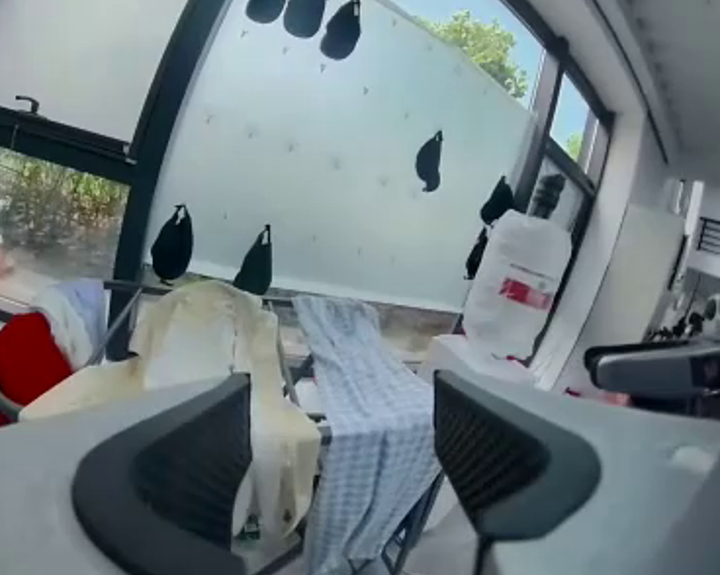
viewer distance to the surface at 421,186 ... 125.9 cm
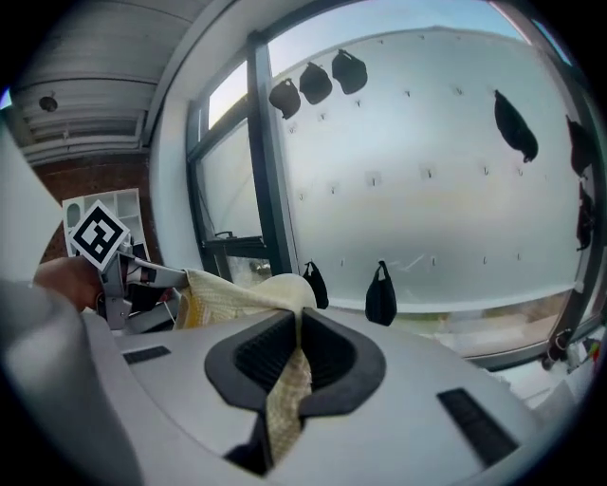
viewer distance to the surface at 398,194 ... 41.8 cm
